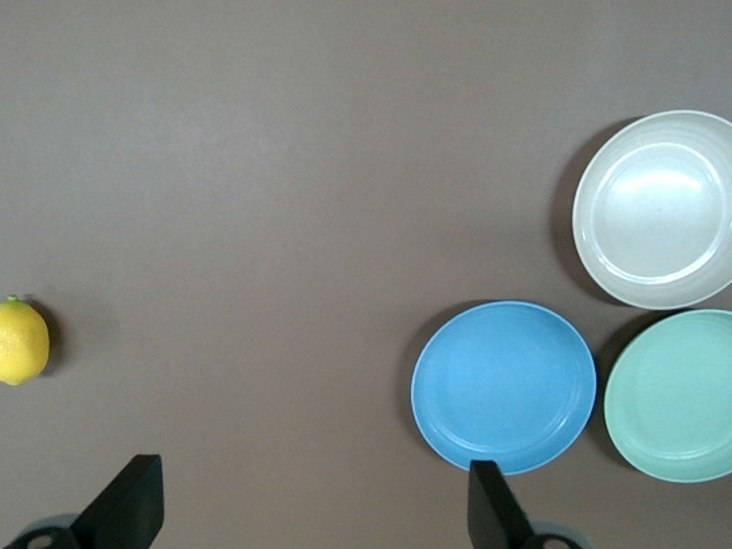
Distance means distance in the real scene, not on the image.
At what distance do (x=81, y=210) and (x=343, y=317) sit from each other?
30.0 cm

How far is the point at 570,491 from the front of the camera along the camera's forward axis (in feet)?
1.97

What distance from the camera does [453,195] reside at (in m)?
0.54

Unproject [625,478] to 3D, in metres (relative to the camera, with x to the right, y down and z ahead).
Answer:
(0.299, 0.236, 0.599)

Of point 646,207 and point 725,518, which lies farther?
point 725,518

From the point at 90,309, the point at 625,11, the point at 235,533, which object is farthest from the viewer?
the point at 235,533

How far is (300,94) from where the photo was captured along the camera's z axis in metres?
0.53

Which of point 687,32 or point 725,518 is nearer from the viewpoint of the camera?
point 687,32

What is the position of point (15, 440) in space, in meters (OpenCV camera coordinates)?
(-0.409, 0.194, 0.584)

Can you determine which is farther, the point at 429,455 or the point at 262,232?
the point at 429,455

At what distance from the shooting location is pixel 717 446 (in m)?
0.58

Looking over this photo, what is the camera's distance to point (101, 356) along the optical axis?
0.57 metres

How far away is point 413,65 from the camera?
52.2cm

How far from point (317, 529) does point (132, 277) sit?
363mm

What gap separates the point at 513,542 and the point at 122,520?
0.09m

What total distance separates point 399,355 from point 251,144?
273 mm

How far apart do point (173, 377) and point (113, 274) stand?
0.13 meters

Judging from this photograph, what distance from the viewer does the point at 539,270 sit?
0.56 m

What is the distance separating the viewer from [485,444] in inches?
22.91

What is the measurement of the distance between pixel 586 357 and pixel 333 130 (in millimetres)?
353

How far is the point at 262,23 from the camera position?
0.51 m

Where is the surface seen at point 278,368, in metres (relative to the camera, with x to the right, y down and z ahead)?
(-0.097, 0.105, 0.573)

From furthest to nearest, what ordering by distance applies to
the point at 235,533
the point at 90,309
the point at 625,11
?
the point at 235,533, the point at 90,309, the point at 625,11
